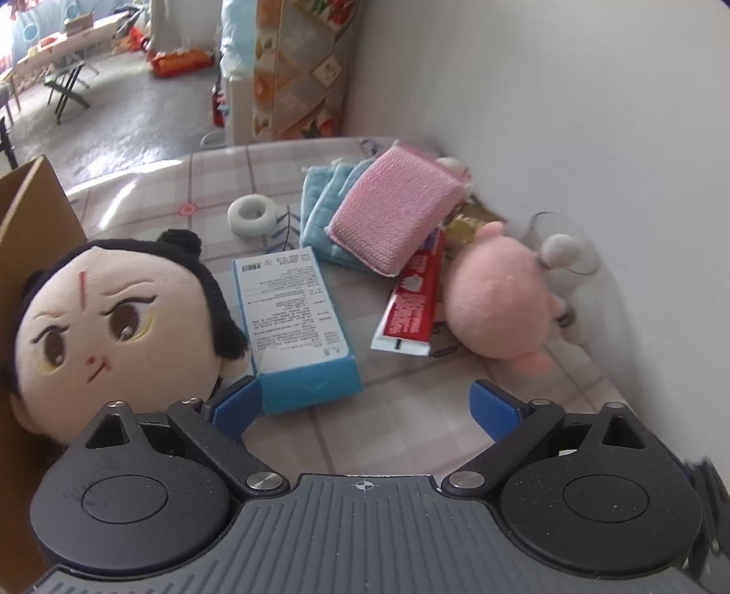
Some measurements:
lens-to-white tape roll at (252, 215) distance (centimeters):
30
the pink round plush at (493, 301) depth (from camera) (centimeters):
21
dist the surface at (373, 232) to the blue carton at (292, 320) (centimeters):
9
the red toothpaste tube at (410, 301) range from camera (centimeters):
25
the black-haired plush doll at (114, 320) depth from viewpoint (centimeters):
12
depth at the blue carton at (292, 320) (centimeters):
23
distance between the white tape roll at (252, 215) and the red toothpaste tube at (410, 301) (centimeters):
17
